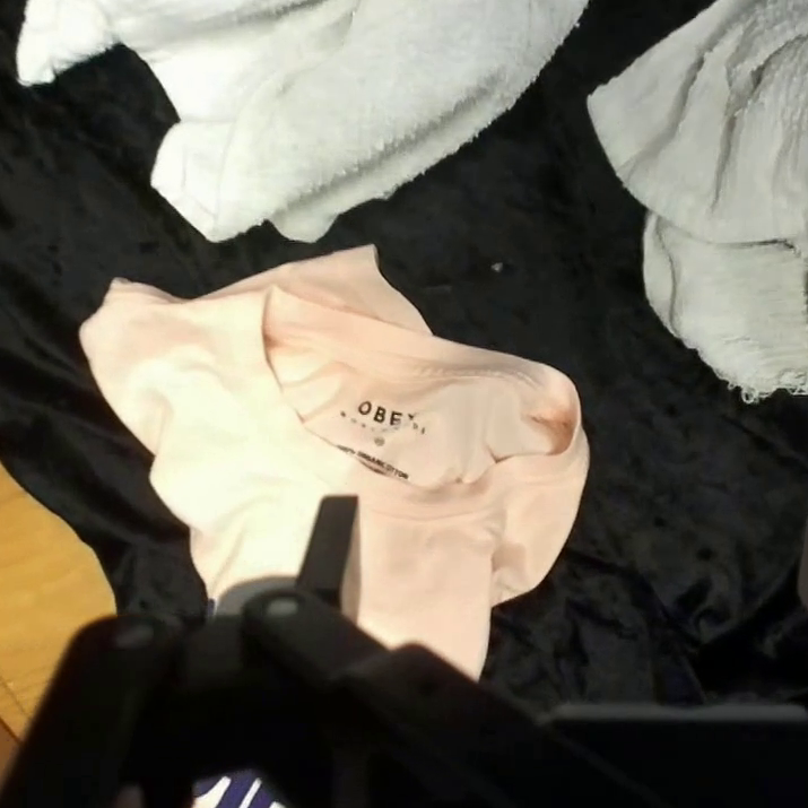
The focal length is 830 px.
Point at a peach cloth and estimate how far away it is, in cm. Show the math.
Pixel: (286, 385)
Endpoints: (105, 298), (535, 584)
Span in pixels = sqrt((535 - 105)**2 + (584 - 298)**2) = 516 px
Physical span ~ 23.0 cm
Depth = focal length * physical span / span in pixels = 830 * 23.0 / 516 = 37.0 cm
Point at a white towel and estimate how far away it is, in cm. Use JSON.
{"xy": [331, 92], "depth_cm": 31.9}
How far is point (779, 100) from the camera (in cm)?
31.7
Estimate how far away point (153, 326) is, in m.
0.353
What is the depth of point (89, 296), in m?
0.381
